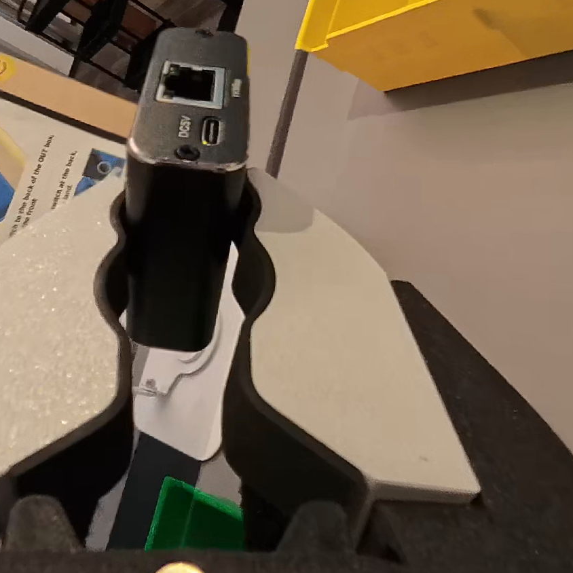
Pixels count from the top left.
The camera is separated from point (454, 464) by 7 cm.
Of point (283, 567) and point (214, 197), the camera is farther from point (214, 197).
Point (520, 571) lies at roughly 7 cm from the camera.
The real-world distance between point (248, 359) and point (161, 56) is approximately 7 cm.
